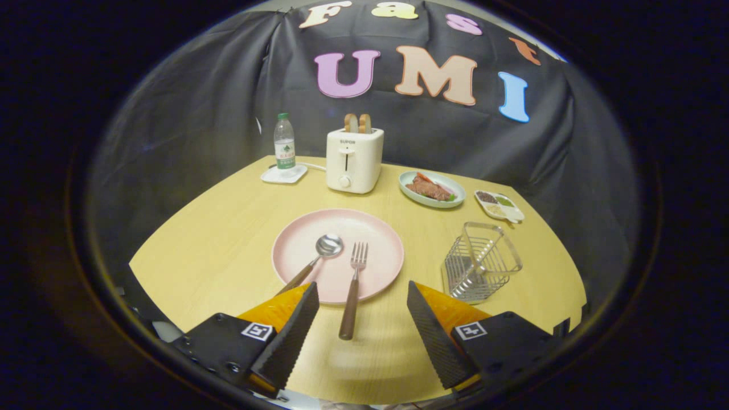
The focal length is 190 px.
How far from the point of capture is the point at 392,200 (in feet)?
1.592

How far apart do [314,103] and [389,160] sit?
0.474 metres

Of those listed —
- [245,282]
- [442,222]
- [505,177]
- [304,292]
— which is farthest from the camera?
[505,177]

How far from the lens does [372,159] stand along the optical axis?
433 mm

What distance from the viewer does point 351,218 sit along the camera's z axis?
1.248 ft

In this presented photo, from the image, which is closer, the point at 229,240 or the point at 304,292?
the point at 304,292

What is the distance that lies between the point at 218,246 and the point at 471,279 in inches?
17.29

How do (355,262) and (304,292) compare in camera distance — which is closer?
(304,292)

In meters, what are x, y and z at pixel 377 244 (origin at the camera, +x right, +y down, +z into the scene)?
(0.018, 0.064, 0.330)

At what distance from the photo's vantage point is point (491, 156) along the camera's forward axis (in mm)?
685

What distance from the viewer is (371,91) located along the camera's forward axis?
2.074ft

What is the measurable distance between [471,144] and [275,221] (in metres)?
0.818

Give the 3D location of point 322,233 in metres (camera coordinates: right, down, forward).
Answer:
(-0.086, 0.044, 0.343)

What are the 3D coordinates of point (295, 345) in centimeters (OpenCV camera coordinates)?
(-4.1, 8.5, 7.2)

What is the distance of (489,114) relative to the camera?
0.575 m

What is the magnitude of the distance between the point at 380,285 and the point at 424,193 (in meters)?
0.312

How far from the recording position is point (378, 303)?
0.757ft

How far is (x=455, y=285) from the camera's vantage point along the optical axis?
8.74 inches

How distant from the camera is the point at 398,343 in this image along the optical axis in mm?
176

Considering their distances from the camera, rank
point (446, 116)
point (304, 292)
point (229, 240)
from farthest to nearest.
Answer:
point (446, 116)
point (229, 240)
point (304, 292)

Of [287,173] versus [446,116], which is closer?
[287,173]

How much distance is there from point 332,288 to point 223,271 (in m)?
0.199

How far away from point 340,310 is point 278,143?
0.525 meters
